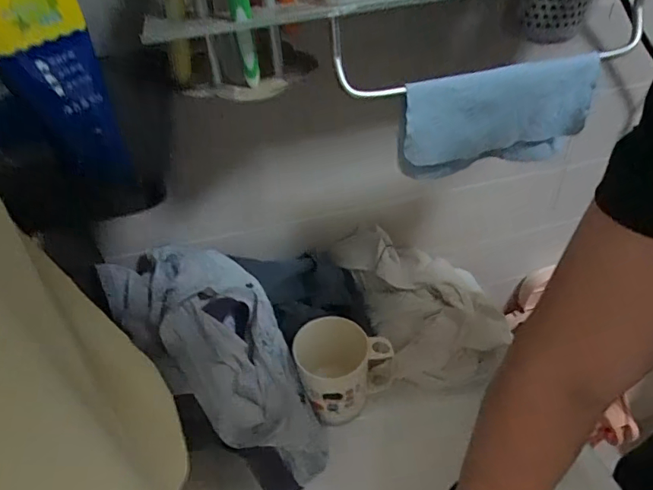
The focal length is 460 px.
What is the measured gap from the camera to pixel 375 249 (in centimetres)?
58.1

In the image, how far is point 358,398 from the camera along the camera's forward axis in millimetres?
508

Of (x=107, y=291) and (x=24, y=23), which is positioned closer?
(x=24, y=23)

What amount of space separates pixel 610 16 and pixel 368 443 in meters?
0.542

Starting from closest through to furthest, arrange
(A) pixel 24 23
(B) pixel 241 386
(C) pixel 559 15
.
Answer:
(A) pixel 24 23 < (C) pixel 559 15 < (B) pixel 241 386

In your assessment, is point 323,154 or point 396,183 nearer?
point 323,154

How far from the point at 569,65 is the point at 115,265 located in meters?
0.461

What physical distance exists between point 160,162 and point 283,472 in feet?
1.132

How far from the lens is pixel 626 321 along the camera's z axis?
10.64 inches

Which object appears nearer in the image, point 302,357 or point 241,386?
point 241,386

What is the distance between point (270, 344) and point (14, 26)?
356 mm

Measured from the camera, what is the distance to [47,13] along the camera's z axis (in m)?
0.206

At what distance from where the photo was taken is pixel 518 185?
602mm

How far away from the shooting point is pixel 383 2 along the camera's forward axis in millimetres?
316

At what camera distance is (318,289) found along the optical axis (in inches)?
22.15

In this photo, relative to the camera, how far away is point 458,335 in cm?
53.6

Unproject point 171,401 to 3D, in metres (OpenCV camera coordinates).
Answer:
(-0.121, 0.121, 0.356)

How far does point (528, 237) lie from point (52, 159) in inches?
23.50

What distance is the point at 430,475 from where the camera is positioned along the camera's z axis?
0.558 metres

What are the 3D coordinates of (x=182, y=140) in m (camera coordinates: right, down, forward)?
(-0.134, -0.098, 0.428)

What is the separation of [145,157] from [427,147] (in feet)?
0.864

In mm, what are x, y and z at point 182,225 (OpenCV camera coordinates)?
(-162, -22, 518)

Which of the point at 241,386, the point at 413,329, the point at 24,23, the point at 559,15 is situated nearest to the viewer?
the point at 24,23
